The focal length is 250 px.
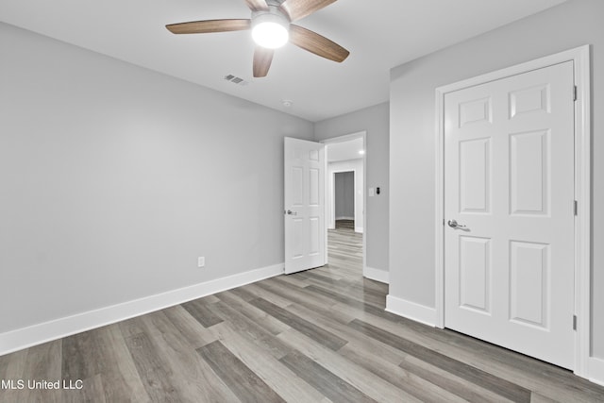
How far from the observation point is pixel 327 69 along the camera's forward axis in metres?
2.64

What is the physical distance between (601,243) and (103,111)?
13.1 ft

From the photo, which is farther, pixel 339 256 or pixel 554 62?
pixel 339 256

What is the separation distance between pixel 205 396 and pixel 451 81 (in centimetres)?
302

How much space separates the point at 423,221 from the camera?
2.41 m

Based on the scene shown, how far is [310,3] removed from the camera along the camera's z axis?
4.81 feet

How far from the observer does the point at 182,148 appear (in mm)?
2893

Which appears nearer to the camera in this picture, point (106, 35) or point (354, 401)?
point (354, 401)

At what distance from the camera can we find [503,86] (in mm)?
1962

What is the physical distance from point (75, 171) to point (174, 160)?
84 centimetres

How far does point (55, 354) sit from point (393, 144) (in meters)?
3.40

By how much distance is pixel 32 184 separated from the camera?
2049 millimetres

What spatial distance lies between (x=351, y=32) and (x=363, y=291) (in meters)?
2.80

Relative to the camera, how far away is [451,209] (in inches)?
88.8

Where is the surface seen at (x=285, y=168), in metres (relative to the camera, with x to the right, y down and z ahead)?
(-0.25, -0.50, 3.85)

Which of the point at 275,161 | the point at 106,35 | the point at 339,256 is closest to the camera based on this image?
the point at 106,35

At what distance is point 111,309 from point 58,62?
2.24 meters

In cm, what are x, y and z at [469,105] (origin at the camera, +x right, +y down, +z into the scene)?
(142, -81, 214)

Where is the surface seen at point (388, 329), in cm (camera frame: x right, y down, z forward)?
(77, 115, 226)

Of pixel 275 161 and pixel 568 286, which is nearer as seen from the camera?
pixel 568 286

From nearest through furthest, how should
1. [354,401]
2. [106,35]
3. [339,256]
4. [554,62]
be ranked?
1. [354,401]
2. [554,62]
3. [106,35]
4. [339,256]

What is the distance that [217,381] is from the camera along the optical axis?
165cm

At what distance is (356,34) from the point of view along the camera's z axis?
209cm
